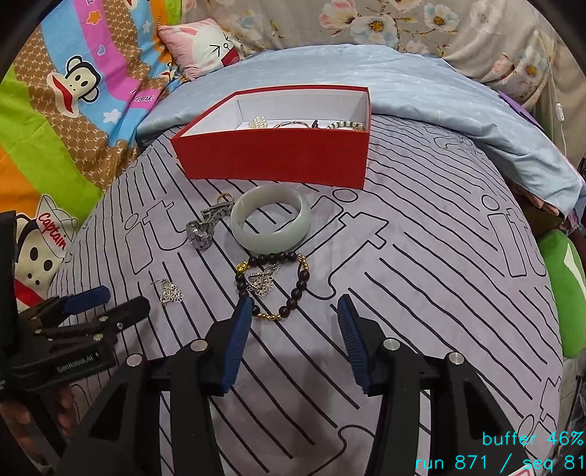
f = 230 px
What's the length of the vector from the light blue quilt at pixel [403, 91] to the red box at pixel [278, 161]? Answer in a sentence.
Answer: Measured in 3D, the distance from the light blue quilt at pixel [403, 91] to the red box at pixel [278, 161] is 14.3 in.
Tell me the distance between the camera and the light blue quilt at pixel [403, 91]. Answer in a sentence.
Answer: The distance between the camera and the light blue quilt at pixel [403, 91] comes out to 13.9 in.
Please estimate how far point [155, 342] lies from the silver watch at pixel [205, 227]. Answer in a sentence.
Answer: Measured point to point, point [155, 342] and the silver watch at pixel [205, 227] are 4.6 in apart.
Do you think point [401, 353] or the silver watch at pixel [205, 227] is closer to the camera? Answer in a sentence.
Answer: Point [401, 353] and the silver watch at pixel [205, 227] differ in depth, and the closer of them is point [401, 353].
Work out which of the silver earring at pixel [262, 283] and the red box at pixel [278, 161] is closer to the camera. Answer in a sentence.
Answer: Weighing the silver earring at pixel [262, 283] against the red box at pixel [278, 161] for camera distance, the nearer is the silver earring.
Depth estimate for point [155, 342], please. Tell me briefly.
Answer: Point [155, 342] is at a depth of 6.0 in.
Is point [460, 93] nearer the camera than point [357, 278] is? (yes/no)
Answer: No.
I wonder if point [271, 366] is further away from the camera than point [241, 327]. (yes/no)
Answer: Yes.
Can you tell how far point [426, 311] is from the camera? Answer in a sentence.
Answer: The distance between the camera and point [426, 311] comes out to 5.6 in.
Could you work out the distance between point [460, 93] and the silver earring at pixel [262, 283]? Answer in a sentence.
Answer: The 3D distance between point [460, 93] and the silver earring at pixel [262, 283] comes to 28.2 in.
